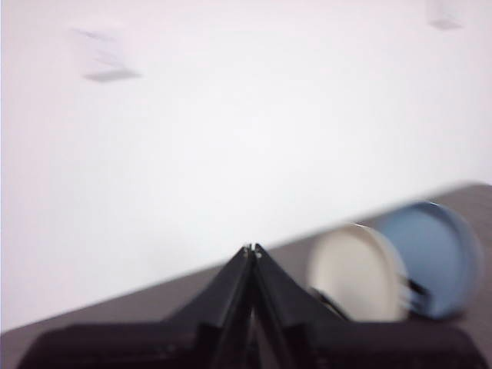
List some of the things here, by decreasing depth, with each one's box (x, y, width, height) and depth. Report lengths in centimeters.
1. blue round container: [375, 201, 108, 118]; 60.9 cm
2. beige round container: [307, 224, 102, 97]; 59.9 cm

